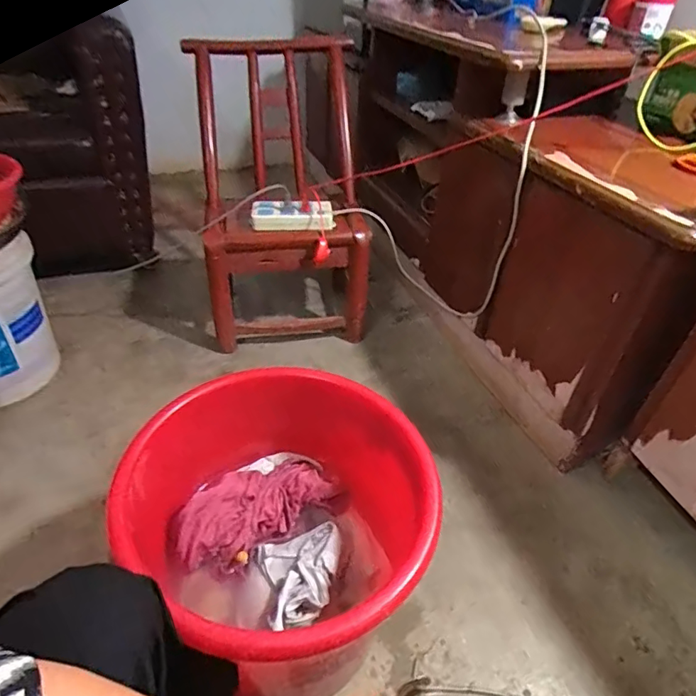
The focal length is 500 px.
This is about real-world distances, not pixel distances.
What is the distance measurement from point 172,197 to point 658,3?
5.180 ft

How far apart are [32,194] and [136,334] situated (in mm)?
399

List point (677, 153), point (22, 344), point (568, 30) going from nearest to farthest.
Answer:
point (677, 153)
point (22, 344)
point (568, 30)

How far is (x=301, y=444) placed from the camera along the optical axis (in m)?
0.80

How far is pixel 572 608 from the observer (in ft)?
2.65

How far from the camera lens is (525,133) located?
34.52 inches

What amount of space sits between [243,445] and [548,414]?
23.55 inches

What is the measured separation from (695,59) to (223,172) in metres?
1.55

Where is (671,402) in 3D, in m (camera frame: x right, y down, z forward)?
(0.512, 0.086, 0.794)

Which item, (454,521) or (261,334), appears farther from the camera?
(261,334)

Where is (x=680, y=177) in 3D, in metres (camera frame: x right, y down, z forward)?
(0.635, -0.325, 0.956)

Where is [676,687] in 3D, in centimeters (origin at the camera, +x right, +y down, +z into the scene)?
(47.7, 49.3, 72.8)

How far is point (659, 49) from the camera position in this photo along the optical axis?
0.94m

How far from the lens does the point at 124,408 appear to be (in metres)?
1.09

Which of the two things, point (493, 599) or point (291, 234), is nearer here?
point (493, 599)

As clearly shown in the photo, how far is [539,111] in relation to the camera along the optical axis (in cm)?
88.1

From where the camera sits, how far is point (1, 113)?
3.466ft

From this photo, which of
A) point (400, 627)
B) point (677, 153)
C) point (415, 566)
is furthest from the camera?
point (677, 153)

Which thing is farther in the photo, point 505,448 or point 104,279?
point 104,279

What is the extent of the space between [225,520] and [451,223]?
1031 millimetres

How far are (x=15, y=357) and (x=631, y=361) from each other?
115.2 centimetres

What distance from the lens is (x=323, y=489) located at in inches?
28.14

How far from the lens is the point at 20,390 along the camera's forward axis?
3.468 feet
